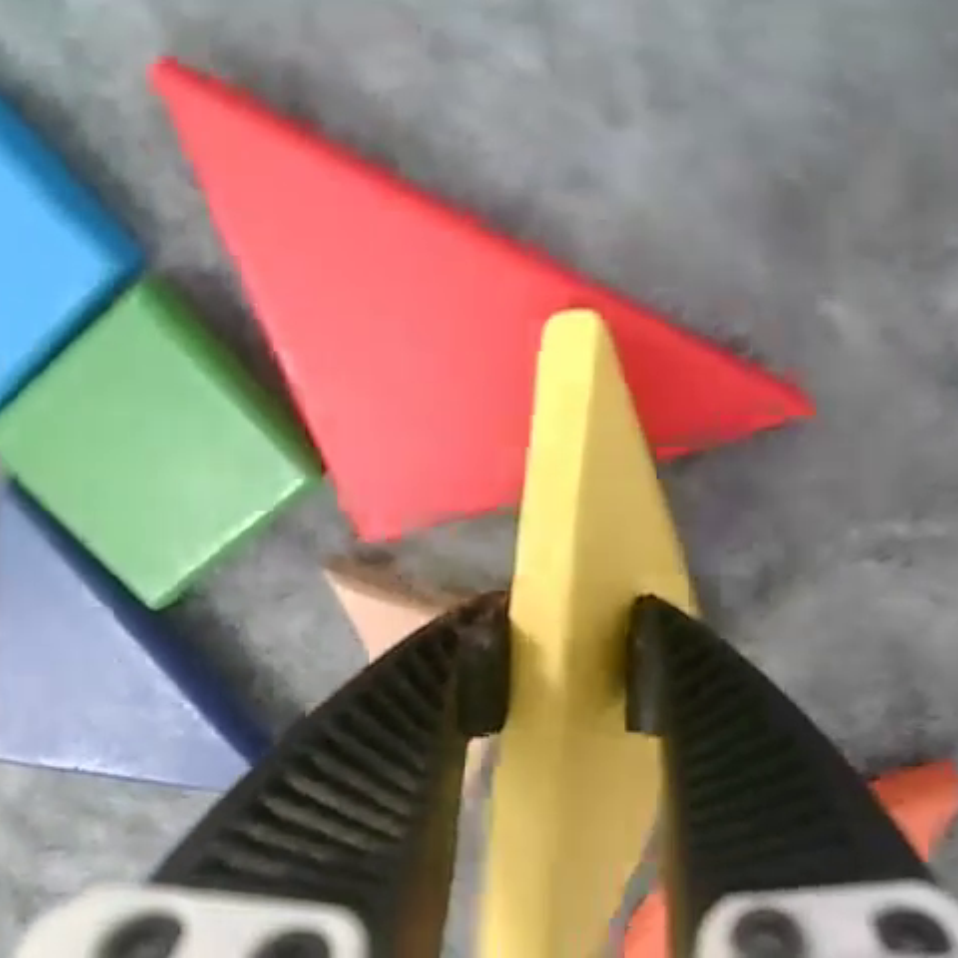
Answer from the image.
Input: To tow the yellow triangle seen at (577, 779) over to the green square, which way should the robot drag it, left or right?
[A] left
[B] right
Output: A
Input: Say the green square is blown leftward. Does it drift toward the edge or the middle of the image?
[A] the middle
[B] the edge
Output: B
Input: If this photo were flipped left-to-right, would the yellow triangle seen at (577, 779) appear to the left or right of the blue triangle seen at (98, 693)?
[A] left
[B] right
Output: A
Input: If we want the blue triangle seen at (98, 693) and the red triangle seen at (404, 314) less likely to touch, which way should the red triangle seen at (404, 314) be nudged sideways in the picture, left or right?
[A] right
[B] left
Output: A
